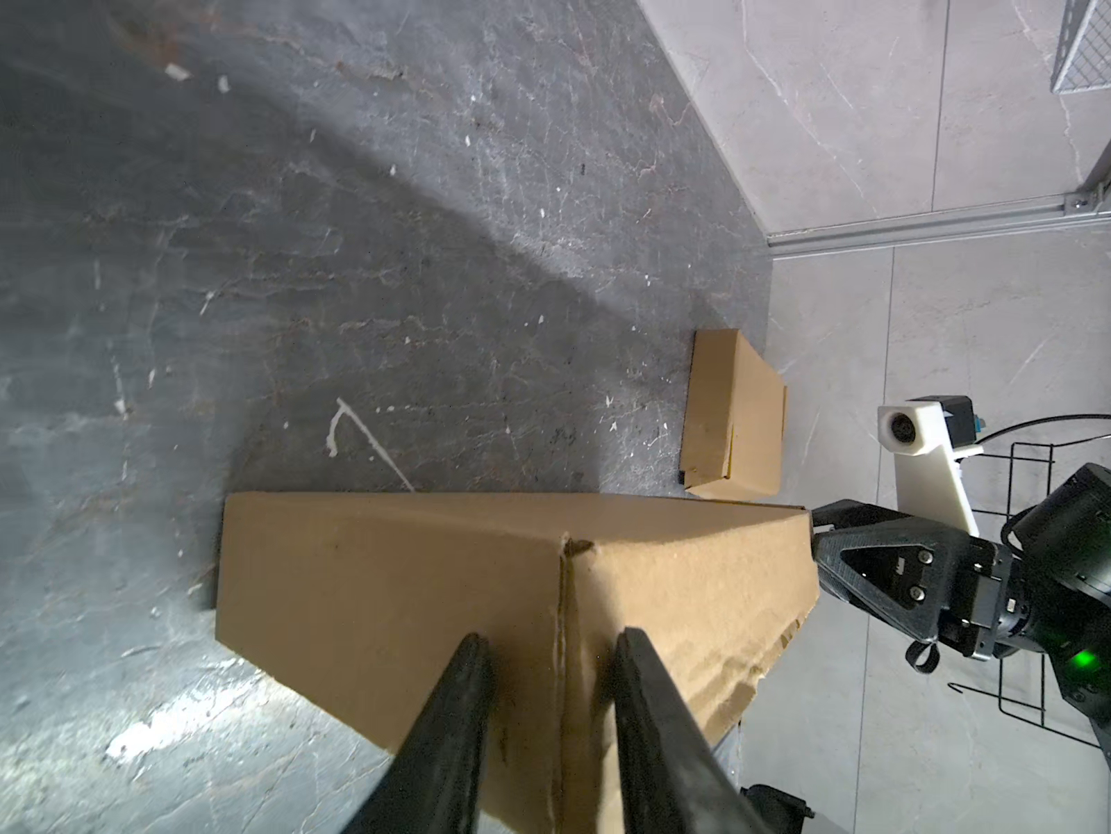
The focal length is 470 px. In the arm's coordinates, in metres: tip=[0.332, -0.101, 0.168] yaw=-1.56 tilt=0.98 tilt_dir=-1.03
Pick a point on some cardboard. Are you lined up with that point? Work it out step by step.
Cardboard: pixel (357, 586)
Going straight down, the gripper lands at: (550, 664)
Error right in the picture ≈ -0.007 m
Error up in the picture ≈ 0.002 m
Picture right, in the arm's axes = (cos(yaw), sin(yaw)) = (cos(-1.56), sin(-1.56)) = (0.011, -1.000)
Picture up, in the arm's axes = (-sin(yaw), cos(yaw)) = (1.000, 0.011)
Move = error right × picture right + error up × picture up = -0.007 × (0.011, -1.000) + 0.002 × (1.000, 0.011) = (0.002, 0.007) m
Goal = tip + move = (0.332, -0.101) + (0.002, 0.007) = (0.334, -0.094) m
Distance to move = √(0.002² + 0.007²) = 0.007 m
Lined up (within 0.02 m)? 0.007 < 0.02, so yes
